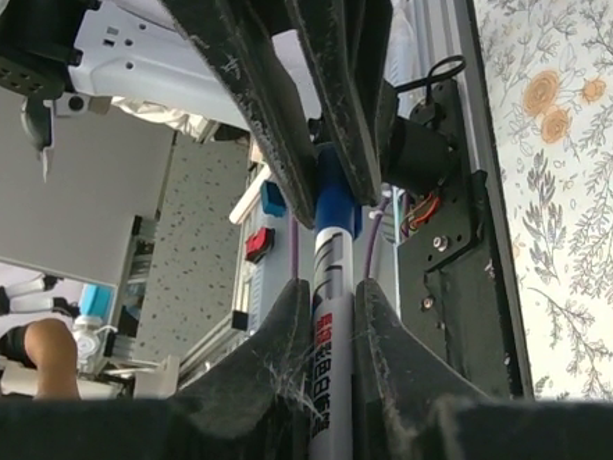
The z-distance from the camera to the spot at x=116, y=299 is 2.36 meters.
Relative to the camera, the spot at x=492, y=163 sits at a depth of 0.52 meters.
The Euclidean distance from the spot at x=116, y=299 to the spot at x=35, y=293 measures 0.88 meters.
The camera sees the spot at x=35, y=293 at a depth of 3.01 meters.
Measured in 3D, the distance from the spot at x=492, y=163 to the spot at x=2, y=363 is 0.85 meters.
